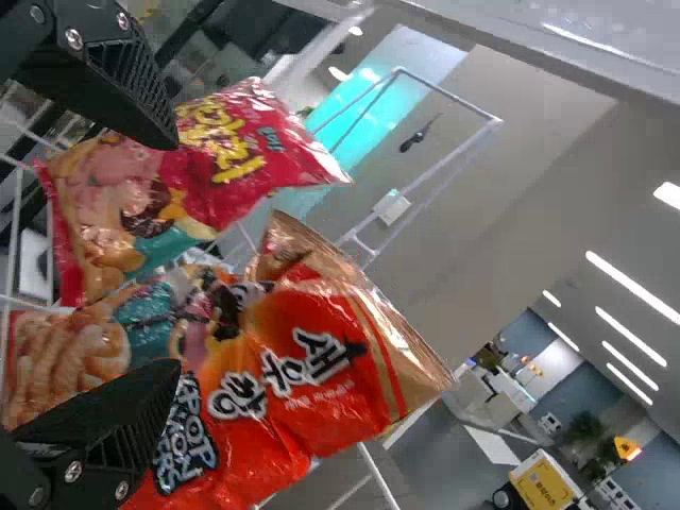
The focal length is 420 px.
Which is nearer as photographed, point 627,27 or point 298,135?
point 627,27

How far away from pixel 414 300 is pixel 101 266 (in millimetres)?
1197

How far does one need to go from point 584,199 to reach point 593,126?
1.081 feet

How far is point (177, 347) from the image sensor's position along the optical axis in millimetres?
218

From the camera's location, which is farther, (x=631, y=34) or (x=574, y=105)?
(x=574, y=105)

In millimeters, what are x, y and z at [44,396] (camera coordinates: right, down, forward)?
(-145, 70, 200)

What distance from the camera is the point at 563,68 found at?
0.870 ft

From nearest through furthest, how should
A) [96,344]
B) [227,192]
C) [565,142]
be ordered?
[96,344]
[227,192]
[565,142]

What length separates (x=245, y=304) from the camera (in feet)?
0.72

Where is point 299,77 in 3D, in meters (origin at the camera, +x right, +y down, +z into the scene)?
(-0.047, -0.182, 0.433)

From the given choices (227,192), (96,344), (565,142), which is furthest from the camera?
(565,142)

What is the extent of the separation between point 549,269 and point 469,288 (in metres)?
0.47

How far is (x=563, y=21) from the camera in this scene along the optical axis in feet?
0.91

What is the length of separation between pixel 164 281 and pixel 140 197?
0.359 ft

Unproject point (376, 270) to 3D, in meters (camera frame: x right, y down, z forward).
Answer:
(0.116, 0.066, 1.533)

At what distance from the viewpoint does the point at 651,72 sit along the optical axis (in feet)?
0.75

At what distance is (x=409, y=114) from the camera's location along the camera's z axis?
1.78 metres

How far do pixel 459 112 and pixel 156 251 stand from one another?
154.4 centimetres

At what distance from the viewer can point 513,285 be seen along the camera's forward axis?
1.70 m

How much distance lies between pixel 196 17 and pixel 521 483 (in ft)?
14.13

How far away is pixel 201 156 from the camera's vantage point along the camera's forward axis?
0.32 metres

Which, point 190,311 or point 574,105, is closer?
point 190,311

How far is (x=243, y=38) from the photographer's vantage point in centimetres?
147.1
